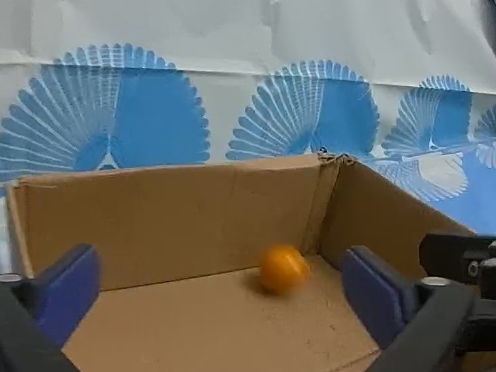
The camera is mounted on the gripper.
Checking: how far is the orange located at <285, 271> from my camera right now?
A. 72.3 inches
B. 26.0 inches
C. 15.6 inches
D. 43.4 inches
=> C. 15.6 inches
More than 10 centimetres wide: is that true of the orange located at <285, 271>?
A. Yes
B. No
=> B. No
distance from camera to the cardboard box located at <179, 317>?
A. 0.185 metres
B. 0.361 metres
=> B. 0.361 metres
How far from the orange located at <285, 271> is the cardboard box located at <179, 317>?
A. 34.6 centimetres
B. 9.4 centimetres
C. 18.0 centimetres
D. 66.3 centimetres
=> B. 9.4 centimetres
